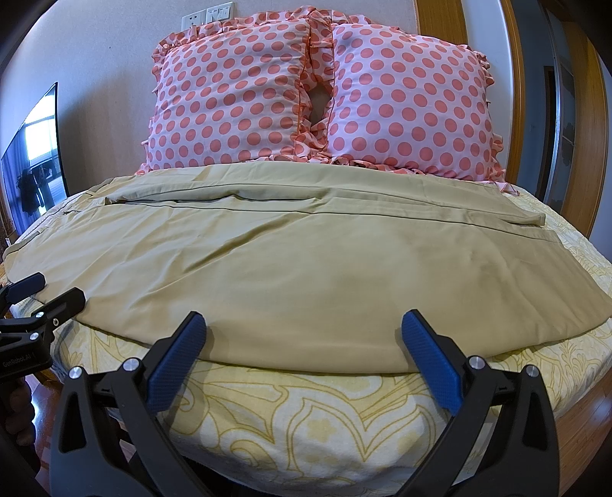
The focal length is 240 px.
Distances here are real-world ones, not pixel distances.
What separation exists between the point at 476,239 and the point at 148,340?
0.264 m

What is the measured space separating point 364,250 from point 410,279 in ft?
0.144

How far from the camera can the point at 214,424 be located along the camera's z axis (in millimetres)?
68

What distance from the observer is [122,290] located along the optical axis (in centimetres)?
13.0

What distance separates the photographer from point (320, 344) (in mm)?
103

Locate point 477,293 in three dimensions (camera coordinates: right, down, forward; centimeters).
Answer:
(11.3, 2.8, 12.1)

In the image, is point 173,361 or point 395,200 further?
point 395,200

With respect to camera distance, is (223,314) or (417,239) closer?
(223,314)

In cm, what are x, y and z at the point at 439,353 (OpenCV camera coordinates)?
(5.0, 3.8, 7.1)

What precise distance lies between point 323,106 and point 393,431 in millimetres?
605

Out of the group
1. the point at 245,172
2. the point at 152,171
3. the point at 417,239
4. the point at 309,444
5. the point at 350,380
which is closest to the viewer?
the point at 309,444

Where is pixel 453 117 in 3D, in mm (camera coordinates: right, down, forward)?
(293, -262, 338)

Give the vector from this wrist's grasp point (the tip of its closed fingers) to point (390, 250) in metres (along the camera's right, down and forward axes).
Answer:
(0.063, -0.036, 0.039)

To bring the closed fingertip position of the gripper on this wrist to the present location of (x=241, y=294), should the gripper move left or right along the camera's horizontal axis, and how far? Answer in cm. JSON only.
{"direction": "left", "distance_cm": 3.8}

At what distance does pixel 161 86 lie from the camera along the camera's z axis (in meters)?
0.427

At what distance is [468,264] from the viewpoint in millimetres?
148

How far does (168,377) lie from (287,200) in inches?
8.66

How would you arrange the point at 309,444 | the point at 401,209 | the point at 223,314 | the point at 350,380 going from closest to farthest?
the point at 309,444, the point at 350,380, the point at 223,314, the point at 401,209

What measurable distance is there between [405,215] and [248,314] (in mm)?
178

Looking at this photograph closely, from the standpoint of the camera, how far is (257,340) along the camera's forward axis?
10.5 centimetres

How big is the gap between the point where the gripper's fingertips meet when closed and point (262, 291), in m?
0.029

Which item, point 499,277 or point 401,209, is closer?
point 499,277

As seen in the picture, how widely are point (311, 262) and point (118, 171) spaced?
3.011ft

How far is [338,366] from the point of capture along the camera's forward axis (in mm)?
92

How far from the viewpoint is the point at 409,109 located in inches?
14.03

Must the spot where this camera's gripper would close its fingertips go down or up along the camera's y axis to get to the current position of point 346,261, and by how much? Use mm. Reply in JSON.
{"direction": "up", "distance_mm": 29}

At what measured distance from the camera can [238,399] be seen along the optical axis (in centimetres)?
8.0
